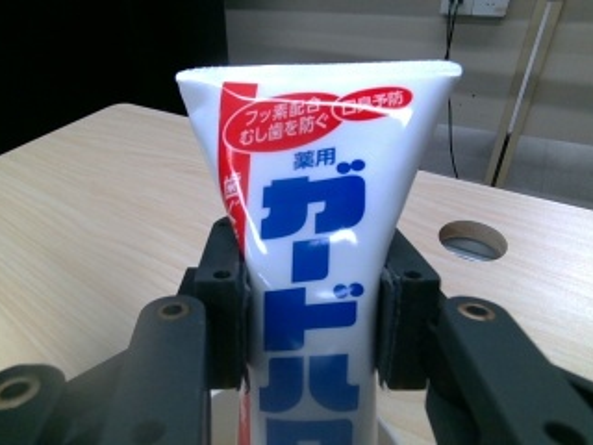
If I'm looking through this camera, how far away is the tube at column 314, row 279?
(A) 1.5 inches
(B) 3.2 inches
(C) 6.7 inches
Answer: (B) 3.2 inches
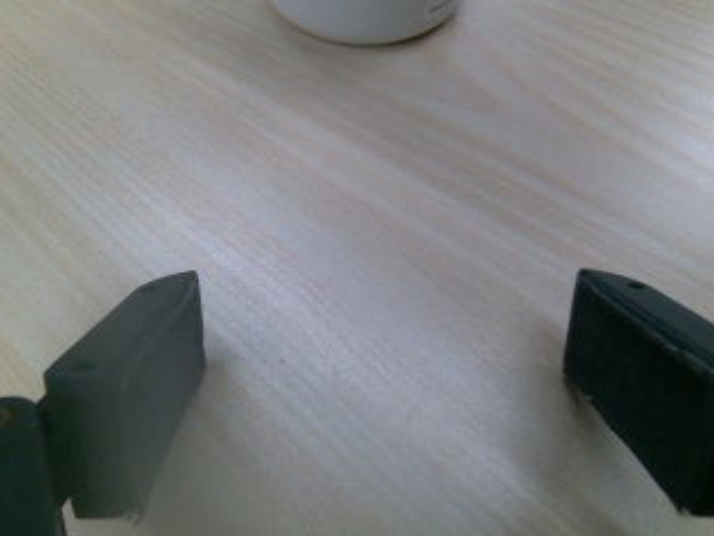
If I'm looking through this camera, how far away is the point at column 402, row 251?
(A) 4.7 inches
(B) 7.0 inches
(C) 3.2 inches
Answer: (A) 4.7 inches
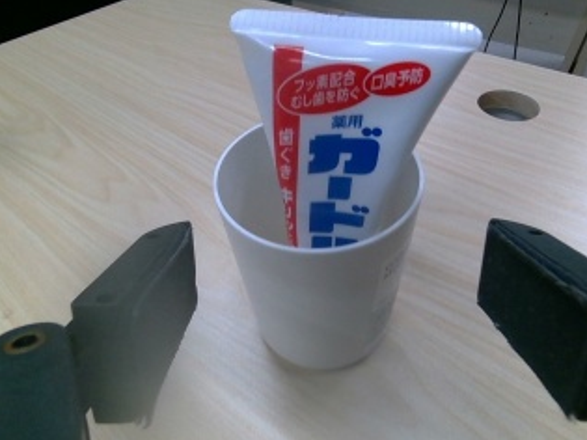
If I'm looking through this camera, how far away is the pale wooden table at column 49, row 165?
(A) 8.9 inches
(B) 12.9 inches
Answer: (B) 12.9 inches
